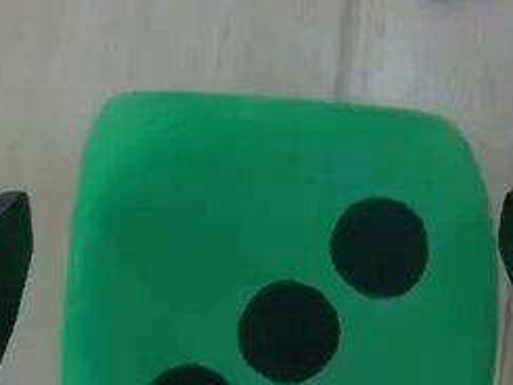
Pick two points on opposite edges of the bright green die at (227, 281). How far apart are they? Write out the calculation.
Actual span ≈ 7.2 cm
Opposite edges: (70, 281), (495, 281)
Apparent span = 495 − 70 = 425 px
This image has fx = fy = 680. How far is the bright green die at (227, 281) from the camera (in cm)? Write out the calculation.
Distance = focal length × actual span / apparent span = 680 × 7.2 / 425 = 11.5 cm
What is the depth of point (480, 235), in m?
0.11
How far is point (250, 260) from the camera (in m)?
0.11
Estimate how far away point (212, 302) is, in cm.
11.4
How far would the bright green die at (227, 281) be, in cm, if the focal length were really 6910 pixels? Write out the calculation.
Distance = focal length × actual span / apparent span = 6910 × 7.2 / 425 = 117.1 cm
